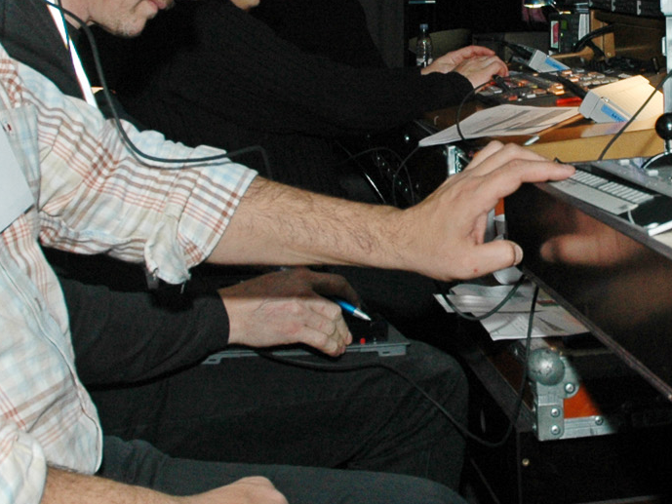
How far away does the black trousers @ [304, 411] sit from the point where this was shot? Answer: 2.261 m.
